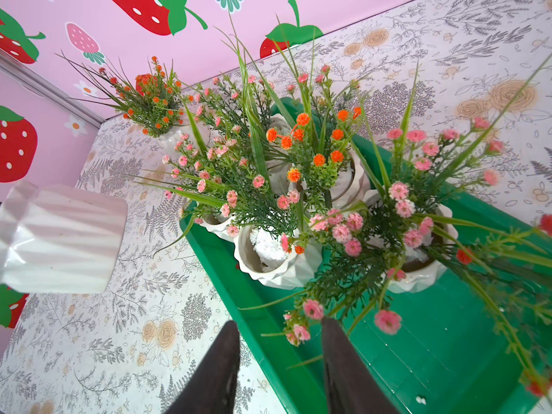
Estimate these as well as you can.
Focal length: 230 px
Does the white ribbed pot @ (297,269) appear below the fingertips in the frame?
No.
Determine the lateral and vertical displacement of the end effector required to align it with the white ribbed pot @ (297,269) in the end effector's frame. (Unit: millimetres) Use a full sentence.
Aligning the claw with the white ribbed pot @ (297,269) in the gripper frame takes 19 mm right and 85 mm down.
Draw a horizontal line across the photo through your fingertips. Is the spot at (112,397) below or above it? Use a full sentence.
The spot at (112,397) appears below the fingertips in the photo.
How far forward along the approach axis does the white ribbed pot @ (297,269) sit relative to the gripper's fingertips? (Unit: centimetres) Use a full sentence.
Depth-wise, along the approach, the white ribbed pot @ (297,269) lies in front of the fingers by 13.3 cm.
